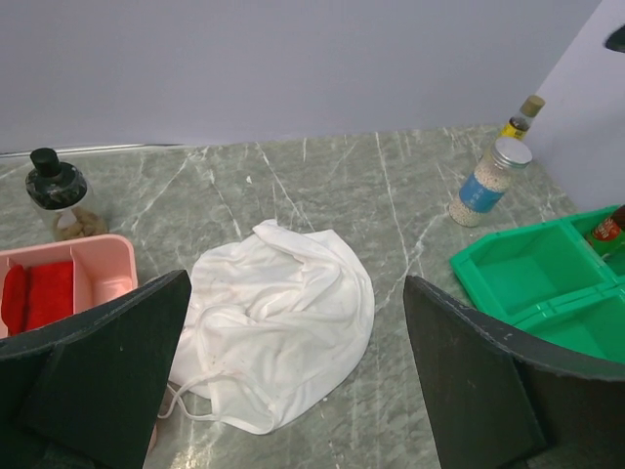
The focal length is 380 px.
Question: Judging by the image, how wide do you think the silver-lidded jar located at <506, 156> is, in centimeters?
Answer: Around 5.5cm across.

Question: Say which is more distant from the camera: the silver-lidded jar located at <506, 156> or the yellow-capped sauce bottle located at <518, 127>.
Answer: That's the yellow-capped sauce bottle.

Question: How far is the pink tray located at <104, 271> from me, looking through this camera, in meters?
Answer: 0.468m or so.

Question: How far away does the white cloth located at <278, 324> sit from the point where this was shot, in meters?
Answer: 0.456m, roughly.

